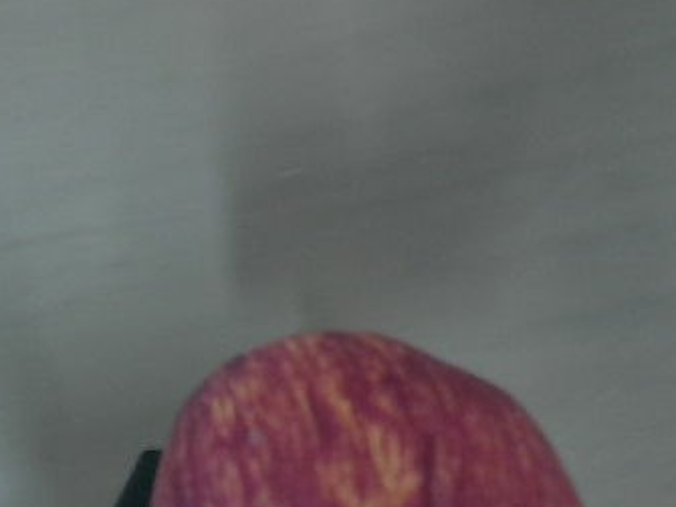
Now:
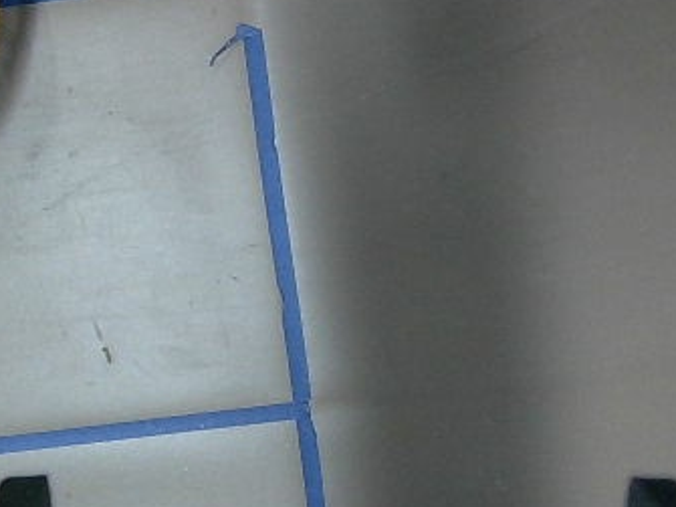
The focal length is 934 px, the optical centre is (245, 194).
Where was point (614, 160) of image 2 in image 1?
out of view
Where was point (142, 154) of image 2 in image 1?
out of view
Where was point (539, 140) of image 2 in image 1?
out of view
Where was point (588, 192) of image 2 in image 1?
out of view
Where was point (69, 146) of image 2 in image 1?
out of view
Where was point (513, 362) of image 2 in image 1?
out of view
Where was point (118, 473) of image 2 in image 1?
out of view
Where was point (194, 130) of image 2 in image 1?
out of view
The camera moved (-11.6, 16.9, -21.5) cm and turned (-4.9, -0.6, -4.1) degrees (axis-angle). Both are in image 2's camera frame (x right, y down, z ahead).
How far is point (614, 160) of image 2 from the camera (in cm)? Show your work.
Match in image 1: out of view, so can't triangulate
Depth ≈ 46.9 cm
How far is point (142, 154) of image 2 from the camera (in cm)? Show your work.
Match in image 1: out of view, so can't triangulate
Depth ≈ 47.8 cm
